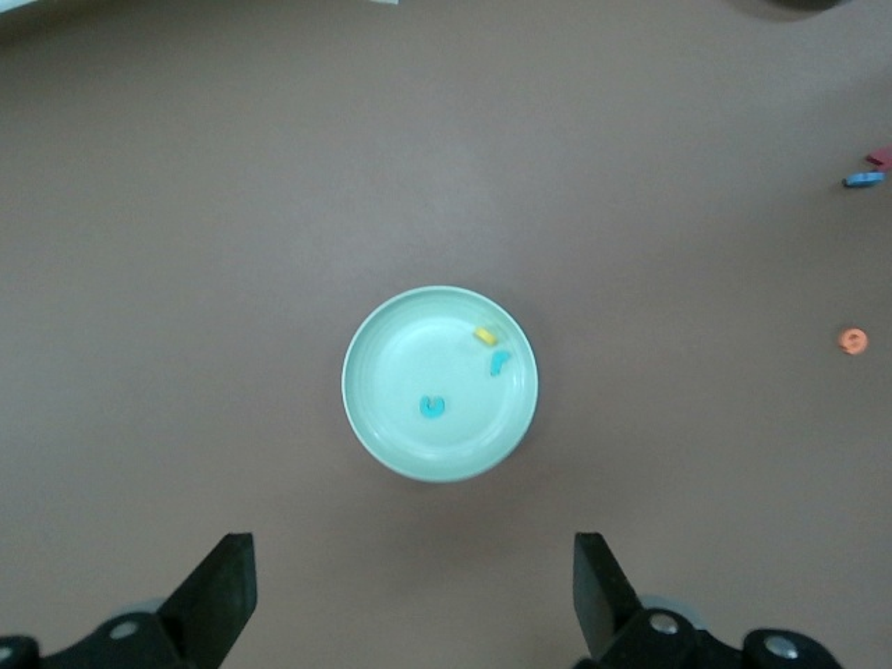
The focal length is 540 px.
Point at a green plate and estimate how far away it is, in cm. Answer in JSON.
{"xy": [435, 407], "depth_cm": 56.6}
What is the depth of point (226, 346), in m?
0.560
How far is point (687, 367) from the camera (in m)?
0.576
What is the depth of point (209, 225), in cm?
55.2
